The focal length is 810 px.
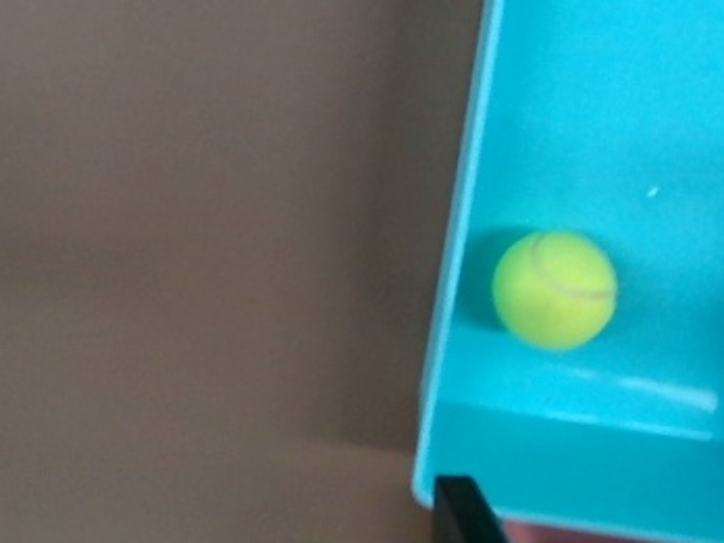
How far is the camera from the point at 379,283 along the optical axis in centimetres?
50.2

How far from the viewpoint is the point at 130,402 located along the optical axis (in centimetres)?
52.6

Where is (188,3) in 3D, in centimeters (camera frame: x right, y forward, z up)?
(-10.0, 44.7, 15.5)

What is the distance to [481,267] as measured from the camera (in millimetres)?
501

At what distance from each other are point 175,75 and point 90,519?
1.023ft

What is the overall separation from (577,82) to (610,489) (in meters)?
0.225

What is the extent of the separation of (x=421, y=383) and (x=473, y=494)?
34.8 centimetres

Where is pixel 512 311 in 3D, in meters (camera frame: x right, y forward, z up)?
(0.080, 0.453, -0.020)

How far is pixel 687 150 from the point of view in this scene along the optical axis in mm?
479

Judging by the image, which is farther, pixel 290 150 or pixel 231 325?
pixel 231 325

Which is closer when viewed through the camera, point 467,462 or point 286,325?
point 467,462

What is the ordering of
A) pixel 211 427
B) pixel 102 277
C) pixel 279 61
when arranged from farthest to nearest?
pixel 211 427
pixel 102 277
pixel 279 61

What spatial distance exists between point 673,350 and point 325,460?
0.225m

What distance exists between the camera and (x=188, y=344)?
0.513 meters

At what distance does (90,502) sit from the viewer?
1.801 feet

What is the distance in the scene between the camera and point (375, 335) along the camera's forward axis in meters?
0.512

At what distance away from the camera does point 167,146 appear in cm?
47.3

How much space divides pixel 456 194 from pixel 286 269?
118 millimetres

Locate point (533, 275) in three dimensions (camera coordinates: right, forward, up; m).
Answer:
(0.090, 0.446, -0.001)

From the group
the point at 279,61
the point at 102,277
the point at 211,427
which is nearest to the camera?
the point at 279,61

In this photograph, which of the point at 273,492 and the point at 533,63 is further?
the point at 273,492

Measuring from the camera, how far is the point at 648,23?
0.456 metres

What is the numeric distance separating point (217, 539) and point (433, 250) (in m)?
0.249
